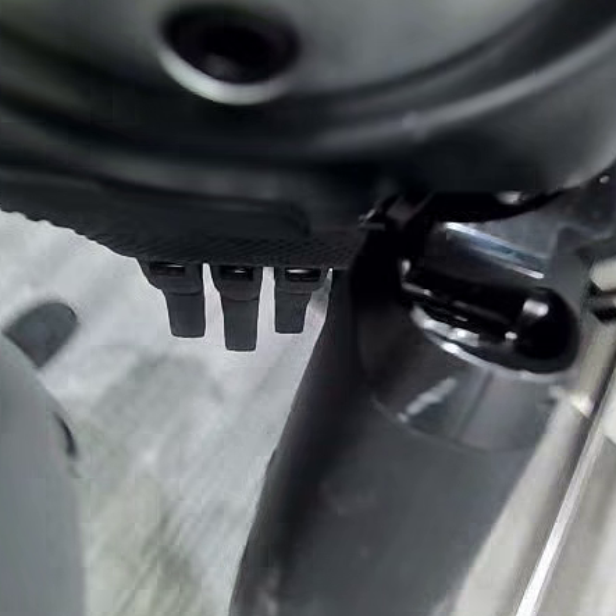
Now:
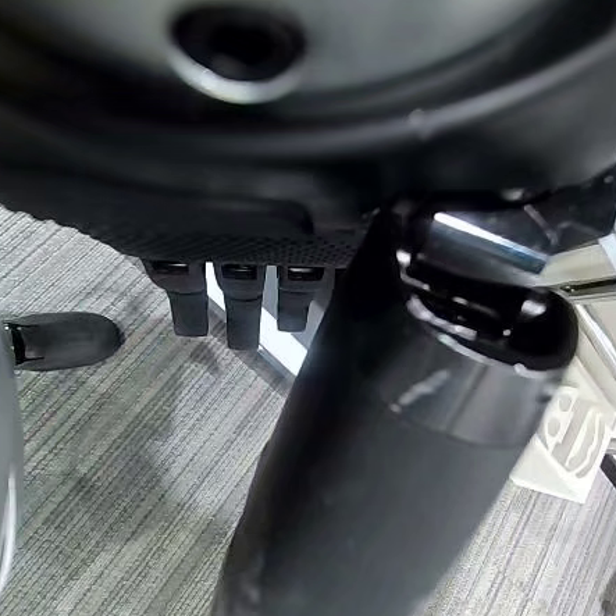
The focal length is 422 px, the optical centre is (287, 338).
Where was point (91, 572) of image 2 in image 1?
hidden
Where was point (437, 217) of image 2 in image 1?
moved
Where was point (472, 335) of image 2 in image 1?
on the gripper
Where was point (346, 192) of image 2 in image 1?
on the gripper
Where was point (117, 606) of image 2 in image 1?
hidden
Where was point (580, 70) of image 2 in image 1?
on the gripper
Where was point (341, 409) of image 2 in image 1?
on the gripper
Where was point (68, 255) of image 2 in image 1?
hidden
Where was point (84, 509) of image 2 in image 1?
hidden
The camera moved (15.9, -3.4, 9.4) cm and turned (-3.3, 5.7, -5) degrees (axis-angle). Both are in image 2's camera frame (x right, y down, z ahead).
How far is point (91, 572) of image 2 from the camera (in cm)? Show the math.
Same point in image 1: hidden, so can't triangulate
Depth ≈ 55.8 cm
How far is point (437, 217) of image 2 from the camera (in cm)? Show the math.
Same point in image 1: it moved, so can't triangulate
Depth ≈ 6.4 cm
